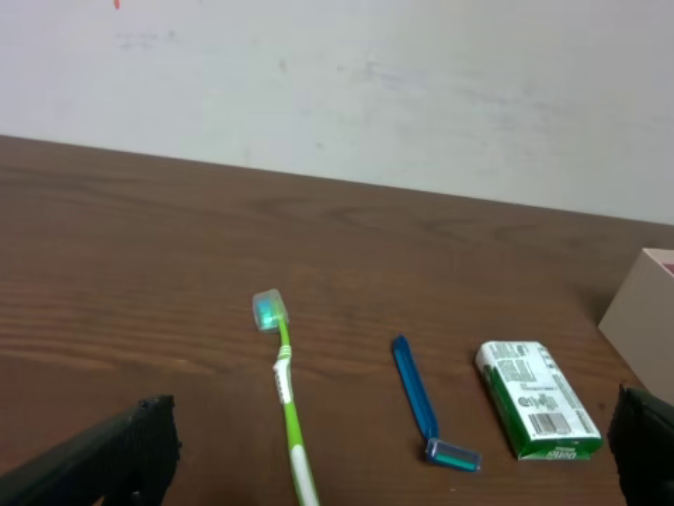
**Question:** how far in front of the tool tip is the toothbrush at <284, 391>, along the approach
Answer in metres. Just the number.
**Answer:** 0.153

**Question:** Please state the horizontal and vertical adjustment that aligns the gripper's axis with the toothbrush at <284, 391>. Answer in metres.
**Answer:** left: 0.064, then down: 0.135

